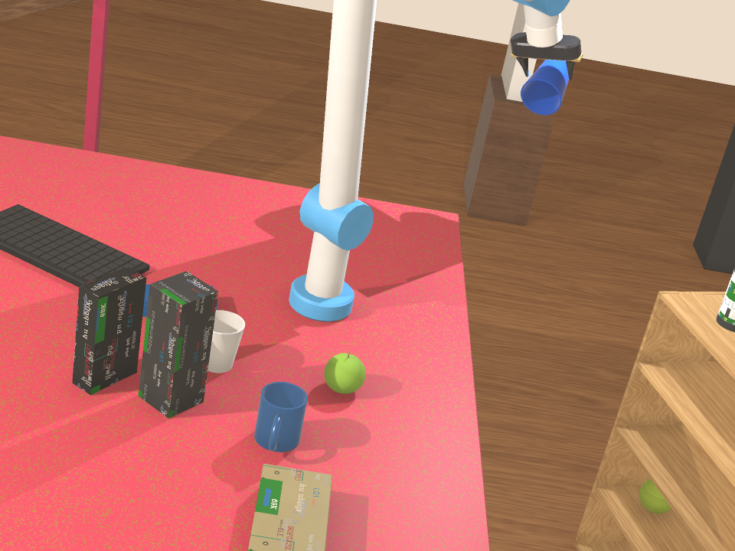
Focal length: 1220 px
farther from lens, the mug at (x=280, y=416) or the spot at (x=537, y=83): The spot at (x=537, y=83)
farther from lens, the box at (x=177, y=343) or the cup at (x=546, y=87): The cup
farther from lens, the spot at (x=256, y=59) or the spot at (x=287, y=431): The spot at (x=256, y=59)
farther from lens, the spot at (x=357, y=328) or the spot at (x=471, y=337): The spot at (x=471, y=337)
